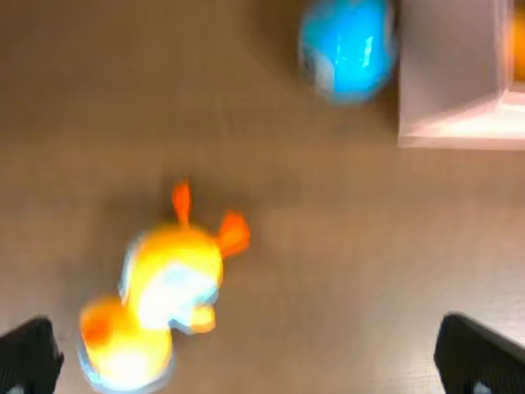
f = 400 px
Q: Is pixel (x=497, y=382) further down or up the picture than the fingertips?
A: Down.
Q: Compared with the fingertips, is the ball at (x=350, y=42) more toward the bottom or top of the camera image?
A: Top.
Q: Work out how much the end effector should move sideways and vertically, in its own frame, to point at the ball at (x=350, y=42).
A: 0.055 meters right, 0.052 meters up.
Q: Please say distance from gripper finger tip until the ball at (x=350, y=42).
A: 0.178 meters.
